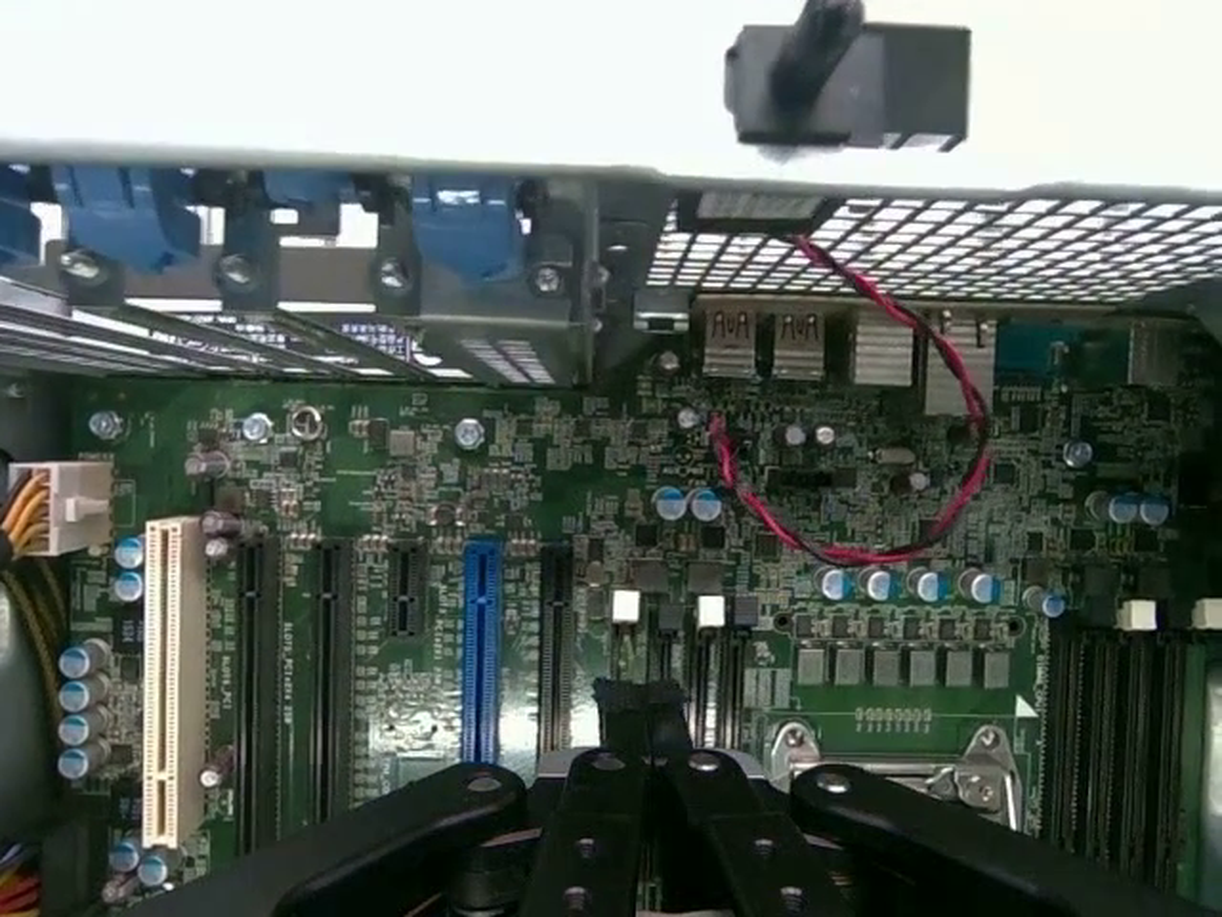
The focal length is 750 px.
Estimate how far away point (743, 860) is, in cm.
8.0
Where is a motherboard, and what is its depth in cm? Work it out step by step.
Location: (422, 572)
Endpoints: (104, 643), (1149, 590)
Size in pixels = √((1149 − 104)² + (643 − 590)²) = 1046 px
True size ≈ 29.0 cm
Distance = focal length × true size ÷ size in pixels = 750 × 29.0 ÷ 1046 = 20.8 cm
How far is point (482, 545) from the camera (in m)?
0.20
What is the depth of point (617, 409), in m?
0.21
